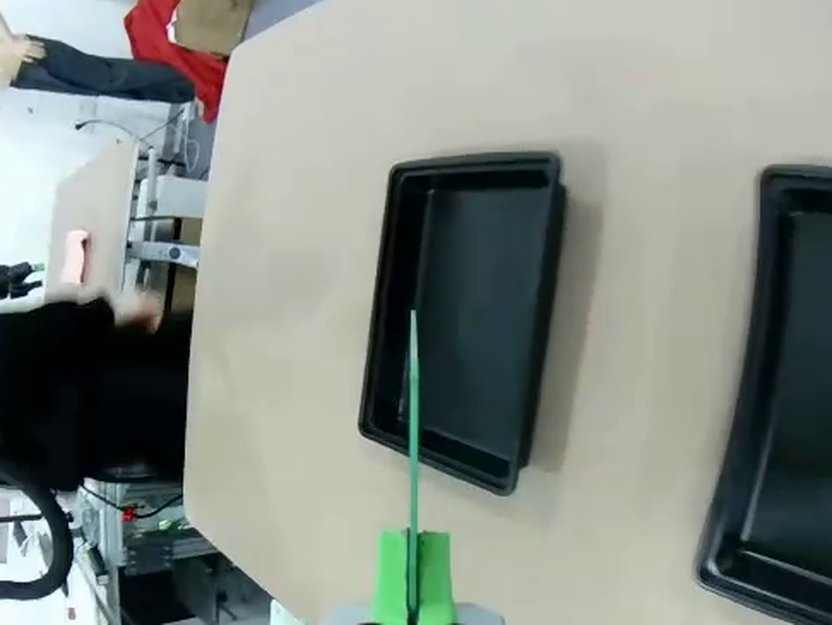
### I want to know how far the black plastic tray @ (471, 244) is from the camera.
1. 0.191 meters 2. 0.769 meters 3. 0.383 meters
3

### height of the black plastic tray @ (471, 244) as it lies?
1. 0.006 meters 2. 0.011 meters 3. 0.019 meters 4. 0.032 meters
4

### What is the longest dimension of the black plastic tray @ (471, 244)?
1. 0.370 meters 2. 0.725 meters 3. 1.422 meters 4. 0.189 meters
4

